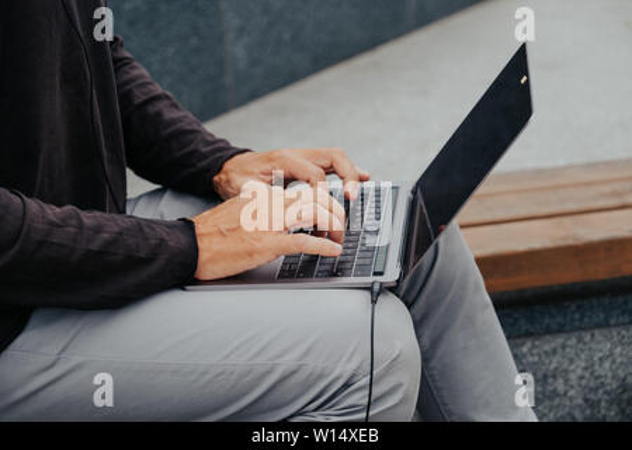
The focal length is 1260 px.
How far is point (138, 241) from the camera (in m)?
1.19
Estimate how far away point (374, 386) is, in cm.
118.0
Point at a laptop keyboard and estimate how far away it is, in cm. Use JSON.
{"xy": [354, 243], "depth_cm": 128.9}
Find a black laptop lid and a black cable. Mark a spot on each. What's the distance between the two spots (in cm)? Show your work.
Black laptop lid: at (469, 155), depth ≈ 127.5 cm
Black cable: at (372, 342), depth ≈ 117.1 cm
Difference across the image ≈ 20.7 cm
Depth difference = 127.5 − 117.1 = 10.4 cm
Distance = √(difference across the image² + depth difference²) = √(20.7² + 10.4²) = 23.2 cm
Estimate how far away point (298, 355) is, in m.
1.18
